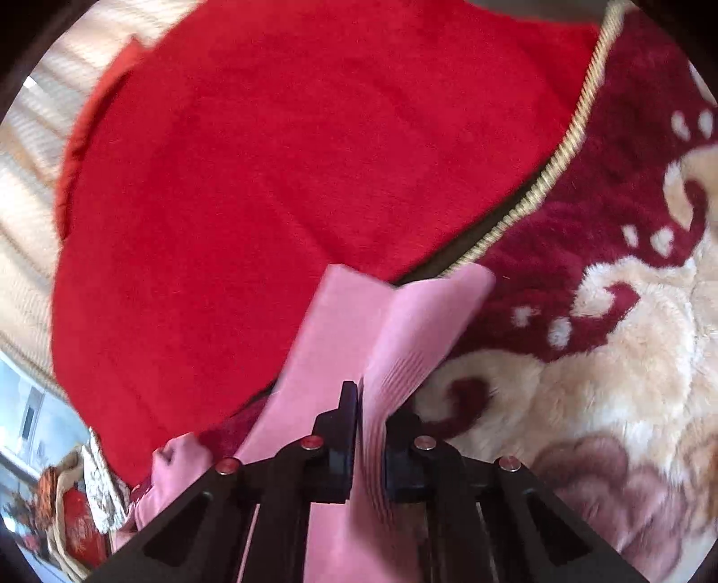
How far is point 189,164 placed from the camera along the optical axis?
0.629ft

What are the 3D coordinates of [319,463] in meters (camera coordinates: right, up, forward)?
(-0.013, -0.046, 0.073)

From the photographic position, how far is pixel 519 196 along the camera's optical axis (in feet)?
0.48

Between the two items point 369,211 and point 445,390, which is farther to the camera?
point 369,211

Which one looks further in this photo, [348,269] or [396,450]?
[348,269]

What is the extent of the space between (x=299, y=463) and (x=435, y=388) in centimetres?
8.3

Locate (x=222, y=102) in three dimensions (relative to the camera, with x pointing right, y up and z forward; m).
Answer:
(-0.128, 0.191, 0.169)

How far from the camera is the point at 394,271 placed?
0.17 m

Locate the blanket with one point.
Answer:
(606,381)

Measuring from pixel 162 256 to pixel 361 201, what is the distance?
216 millimetres

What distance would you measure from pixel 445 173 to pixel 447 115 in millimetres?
46

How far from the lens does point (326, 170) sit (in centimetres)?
16.6

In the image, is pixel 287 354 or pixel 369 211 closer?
pixel 369 211

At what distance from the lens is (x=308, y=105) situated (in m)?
0.16

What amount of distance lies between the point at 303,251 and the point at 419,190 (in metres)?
0.09

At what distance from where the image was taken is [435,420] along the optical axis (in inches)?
4.81

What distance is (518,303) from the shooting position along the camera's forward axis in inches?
4.87

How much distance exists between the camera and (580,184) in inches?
4.84
